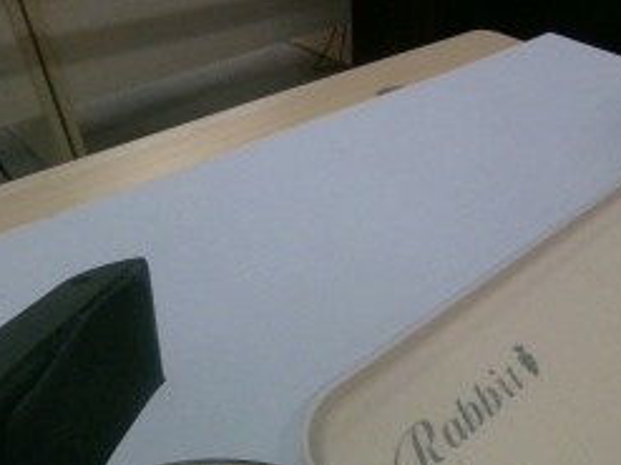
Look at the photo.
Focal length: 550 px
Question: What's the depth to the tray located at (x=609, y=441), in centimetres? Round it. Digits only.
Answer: 24

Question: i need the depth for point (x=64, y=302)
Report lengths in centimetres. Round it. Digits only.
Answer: 7

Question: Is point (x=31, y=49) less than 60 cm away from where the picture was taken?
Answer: No

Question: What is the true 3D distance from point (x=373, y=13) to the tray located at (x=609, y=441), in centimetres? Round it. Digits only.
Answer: 148

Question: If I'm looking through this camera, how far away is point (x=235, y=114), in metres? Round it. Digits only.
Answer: 0.55

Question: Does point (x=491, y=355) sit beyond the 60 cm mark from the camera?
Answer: No

